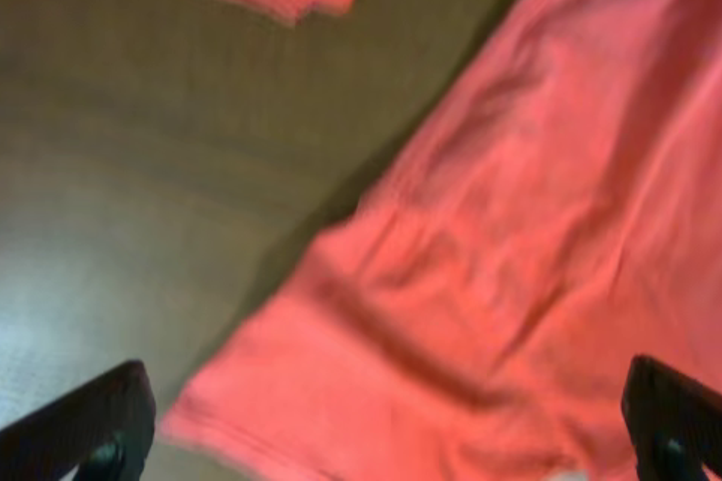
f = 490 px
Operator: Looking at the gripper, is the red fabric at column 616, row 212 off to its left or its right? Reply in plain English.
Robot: Relative to my fingers, the red fabric at column 616, row 212 is on my right.
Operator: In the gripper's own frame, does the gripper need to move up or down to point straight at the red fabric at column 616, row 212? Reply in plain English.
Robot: In the gripper's own frame, the vertical direction toward the red fabric at column 616, row 212 is down.
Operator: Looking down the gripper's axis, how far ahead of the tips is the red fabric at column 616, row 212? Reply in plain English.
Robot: For the fingertips to be even with the red fabric at column 616, row 212, the arm must advance 0.169 m.
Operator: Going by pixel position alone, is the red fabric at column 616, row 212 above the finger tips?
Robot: Yes.
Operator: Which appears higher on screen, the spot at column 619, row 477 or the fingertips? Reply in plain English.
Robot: In the shot, the fingertips appear higher than the spot at column 619, row 477.
